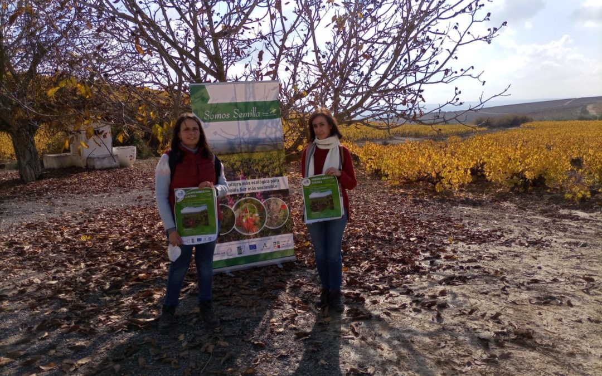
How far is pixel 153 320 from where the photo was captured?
387 cm

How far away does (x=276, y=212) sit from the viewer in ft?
16.3

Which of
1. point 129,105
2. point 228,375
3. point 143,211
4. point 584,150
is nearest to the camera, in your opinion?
point 228,375

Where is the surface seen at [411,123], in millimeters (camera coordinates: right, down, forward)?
(1338, -786, 5316)

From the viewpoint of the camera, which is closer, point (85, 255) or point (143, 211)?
point (85, 255)

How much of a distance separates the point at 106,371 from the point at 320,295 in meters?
2.06

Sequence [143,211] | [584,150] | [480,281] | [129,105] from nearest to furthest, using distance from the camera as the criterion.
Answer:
[480,281]
[129,105]
[143,211]
[584,150]

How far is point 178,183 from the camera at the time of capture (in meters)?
3.43

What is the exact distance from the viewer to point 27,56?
10.4 m

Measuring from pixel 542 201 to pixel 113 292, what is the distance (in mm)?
9078

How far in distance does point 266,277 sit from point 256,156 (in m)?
1.36

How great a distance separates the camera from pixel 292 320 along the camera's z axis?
387 centimetres

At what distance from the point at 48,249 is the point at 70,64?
286 centimetres

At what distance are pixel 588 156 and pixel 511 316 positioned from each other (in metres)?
10.5

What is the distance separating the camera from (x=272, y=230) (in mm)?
5012

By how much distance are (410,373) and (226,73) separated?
13.2 ft

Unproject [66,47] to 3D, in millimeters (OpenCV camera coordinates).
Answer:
(-2968, -1786, 5539)

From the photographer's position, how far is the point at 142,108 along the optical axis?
17.2 ft

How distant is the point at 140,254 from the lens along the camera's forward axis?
5.85 metres

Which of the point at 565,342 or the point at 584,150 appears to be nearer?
the point at 565,342

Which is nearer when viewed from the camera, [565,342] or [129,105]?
[565,342]

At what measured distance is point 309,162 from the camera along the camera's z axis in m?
3.97

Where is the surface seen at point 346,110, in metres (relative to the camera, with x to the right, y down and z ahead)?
(0.56, -0.97, 5.43)
